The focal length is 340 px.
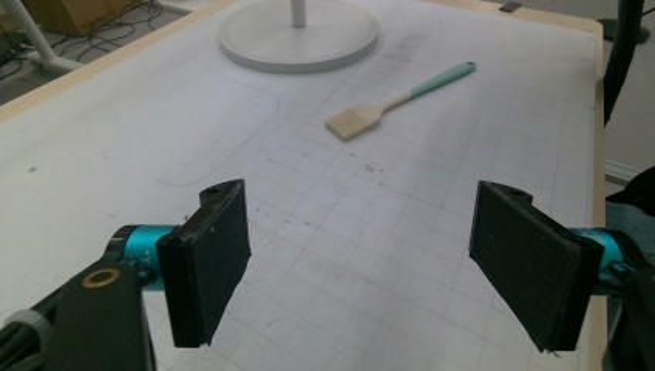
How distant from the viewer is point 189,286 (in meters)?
0.07

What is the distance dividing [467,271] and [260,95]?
257 mm

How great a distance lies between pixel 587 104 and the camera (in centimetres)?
33.3

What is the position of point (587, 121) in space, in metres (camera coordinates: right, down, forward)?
(0.247, -0.060, 0.315)

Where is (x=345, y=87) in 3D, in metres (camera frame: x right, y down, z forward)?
(0.019, -0.103, 0.357)

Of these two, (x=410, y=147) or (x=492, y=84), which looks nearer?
(x=410, y=147)

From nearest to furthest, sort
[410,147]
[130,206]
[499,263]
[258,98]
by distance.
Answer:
[499,263] → [130,206] → [410,147] → [258,98]

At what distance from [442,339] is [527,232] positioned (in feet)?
0.43

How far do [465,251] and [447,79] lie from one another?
0.689ft

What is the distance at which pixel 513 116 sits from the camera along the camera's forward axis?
321 mm

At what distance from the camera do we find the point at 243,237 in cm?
10.1

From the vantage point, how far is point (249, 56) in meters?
0.38

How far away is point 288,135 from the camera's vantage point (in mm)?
305

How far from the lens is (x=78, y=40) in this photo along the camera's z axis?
175.4 centimetres

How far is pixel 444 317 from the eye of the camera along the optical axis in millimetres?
194

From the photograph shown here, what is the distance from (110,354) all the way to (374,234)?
19.7 centimetres

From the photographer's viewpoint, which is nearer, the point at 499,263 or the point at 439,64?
the point at 499,263

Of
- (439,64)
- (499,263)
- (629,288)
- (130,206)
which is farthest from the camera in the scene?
(439,64)

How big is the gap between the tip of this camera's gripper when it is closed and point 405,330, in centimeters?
11.2

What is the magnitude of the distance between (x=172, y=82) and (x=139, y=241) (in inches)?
13.50

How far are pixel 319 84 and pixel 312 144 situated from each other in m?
0.10

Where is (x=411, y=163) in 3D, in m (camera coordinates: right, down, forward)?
(0.070, -0.018, 0.280)

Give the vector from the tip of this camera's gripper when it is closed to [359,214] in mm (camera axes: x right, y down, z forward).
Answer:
(13, 14, 131)

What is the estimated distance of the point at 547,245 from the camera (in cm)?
7.1

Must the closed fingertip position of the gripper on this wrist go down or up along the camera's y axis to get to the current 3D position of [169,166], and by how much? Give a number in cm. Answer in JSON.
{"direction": "up", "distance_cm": 2.3}

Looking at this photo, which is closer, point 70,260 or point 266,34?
point 70,260

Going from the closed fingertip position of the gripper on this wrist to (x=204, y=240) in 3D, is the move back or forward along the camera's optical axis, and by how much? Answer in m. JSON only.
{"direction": "back", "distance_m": 0.040}
